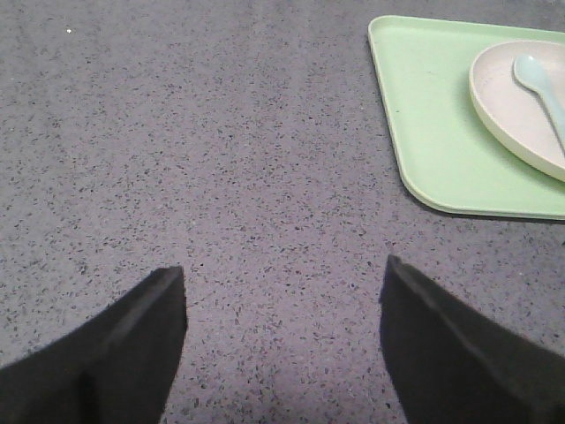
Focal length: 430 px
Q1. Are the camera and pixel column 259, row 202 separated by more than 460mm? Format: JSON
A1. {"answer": false}

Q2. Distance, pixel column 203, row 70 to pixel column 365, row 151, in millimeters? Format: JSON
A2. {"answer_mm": 167}

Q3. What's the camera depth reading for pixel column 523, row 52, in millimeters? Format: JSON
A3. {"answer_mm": 439}

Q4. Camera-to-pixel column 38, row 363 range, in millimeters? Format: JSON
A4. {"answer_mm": 71}

